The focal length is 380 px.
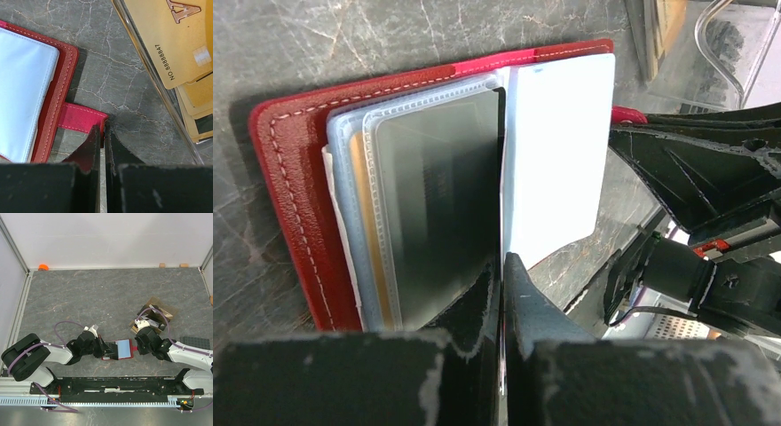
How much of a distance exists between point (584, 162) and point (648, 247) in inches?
10.73

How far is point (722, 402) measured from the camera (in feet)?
0.10

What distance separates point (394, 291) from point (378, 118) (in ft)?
0.17

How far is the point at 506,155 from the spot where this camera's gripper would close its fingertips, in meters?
0.04

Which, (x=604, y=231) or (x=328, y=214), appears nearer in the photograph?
(x=328, y=214)

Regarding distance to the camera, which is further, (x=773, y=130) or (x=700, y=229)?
(x=700, y=229)

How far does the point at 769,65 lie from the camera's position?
21.39 inches

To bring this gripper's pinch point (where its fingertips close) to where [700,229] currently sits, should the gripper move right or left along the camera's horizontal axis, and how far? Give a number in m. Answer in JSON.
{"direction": "right", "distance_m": 0.115}

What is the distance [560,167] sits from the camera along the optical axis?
6.76 inches

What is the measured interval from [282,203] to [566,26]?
0.13 m

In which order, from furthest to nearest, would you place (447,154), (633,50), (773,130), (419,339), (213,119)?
(633,50)
(773,130)
(447,154)
(213,119)
(419,339)

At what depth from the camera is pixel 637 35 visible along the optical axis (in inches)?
8.94

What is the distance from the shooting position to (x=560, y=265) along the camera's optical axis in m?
0.25

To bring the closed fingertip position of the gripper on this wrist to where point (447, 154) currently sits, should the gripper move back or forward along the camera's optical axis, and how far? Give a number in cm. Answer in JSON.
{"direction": "back", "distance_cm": 3.2}

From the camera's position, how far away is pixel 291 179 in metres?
0.09

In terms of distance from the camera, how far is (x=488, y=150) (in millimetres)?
135

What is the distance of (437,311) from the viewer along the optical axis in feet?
0.44

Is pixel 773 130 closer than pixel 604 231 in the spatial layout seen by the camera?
Yes

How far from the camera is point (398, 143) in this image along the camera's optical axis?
0.330 ft

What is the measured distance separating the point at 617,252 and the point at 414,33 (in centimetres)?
30.9

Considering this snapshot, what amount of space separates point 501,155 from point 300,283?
7.8cm

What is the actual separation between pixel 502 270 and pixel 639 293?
0.37 meters

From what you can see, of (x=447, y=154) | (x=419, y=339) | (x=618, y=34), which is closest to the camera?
(x=419, y=339)

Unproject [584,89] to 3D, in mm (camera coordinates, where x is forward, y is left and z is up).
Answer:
(163, -38, 53)

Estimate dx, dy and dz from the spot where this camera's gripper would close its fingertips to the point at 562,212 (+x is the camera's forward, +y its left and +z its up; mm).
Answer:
(38, -30, 19)

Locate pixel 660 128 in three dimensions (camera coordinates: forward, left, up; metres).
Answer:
(0.207, -0.090, 0.046)

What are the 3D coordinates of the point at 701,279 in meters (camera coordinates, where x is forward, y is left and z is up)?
(0.390, -0.212, -0.069)
